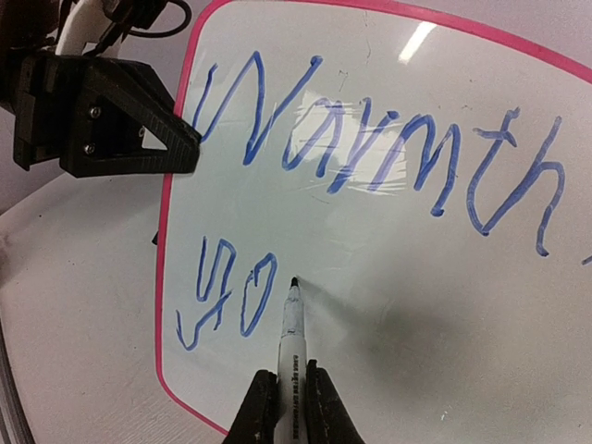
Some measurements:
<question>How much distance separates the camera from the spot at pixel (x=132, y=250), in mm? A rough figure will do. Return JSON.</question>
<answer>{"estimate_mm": 349}</answer>
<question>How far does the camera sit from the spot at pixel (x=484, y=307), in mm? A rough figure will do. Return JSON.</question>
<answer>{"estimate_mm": 111}</answer>
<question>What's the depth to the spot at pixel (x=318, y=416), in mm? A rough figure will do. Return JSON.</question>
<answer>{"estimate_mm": 68}</answer>
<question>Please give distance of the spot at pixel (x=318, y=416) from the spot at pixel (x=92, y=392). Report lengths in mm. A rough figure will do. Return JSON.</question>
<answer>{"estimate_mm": 282}</answer>
